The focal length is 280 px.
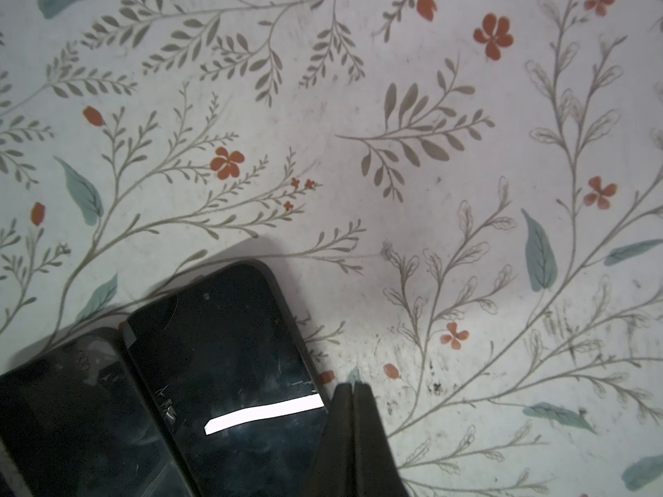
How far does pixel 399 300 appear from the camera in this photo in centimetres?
12.7

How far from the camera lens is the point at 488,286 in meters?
0.122

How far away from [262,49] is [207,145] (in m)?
0.047

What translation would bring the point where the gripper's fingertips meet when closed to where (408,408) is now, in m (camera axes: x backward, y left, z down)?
(-0.035, -0.030, 0.023)

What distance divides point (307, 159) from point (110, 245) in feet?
0.328

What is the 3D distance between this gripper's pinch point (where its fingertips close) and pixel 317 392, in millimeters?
33

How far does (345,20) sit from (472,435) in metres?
0.186

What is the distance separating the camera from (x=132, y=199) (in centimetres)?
13.6

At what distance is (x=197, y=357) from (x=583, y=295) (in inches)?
6.88

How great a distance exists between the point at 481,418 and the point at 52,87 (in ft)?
0.797

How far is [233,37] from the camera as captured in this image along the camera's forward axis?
0.406 ft

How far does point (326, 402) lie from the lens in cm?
12.7

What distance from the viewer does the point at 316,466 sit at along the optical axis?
0.204ft

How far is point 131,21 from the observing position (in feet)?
0.420

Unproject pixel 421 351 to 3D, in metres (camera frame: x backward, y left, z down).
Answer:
(-0.128, -0.042, 0.045)

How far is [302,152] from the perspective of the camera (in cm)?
12.5

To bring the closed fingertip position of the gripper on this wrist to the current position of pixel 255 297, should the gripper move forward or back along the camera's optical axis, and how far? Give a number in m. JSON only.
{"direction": "forward", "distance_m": 0.027}

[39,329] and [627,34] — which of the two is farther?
[39,329]

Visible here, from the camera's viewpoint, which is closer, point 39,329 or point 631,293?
point 631,293

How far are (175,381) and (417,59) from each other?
170 mm

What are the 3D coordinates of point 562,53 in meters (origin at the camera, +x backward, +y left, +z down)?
(-0.109, -0.100, -0.079)

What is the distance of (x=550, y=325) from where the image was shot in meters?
0.120

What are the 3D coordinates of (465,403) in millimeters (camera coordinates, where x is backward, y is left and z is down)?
(-128, -63, 68)

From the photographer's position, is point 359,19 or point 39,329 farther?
point 39,329

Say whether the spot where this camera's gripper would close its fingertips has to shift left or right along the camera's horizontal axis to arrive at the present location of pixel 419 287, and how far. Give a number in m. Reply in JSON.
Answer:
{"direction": "right", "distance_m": 0.034}
